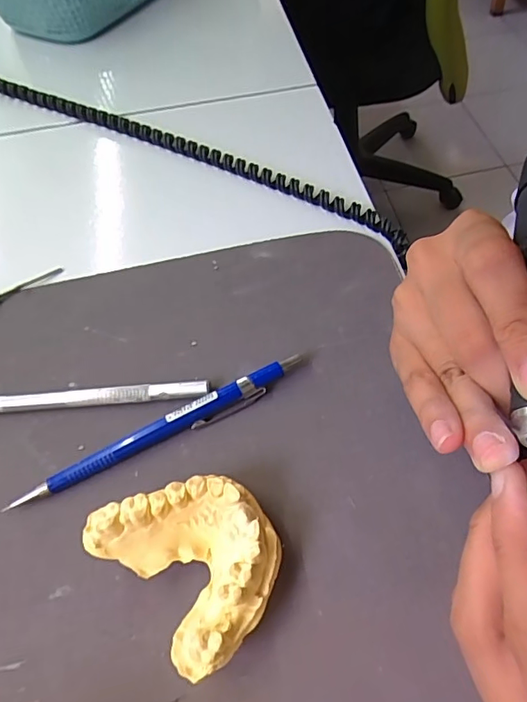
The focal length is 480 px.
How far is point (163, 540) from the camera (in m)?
0.170
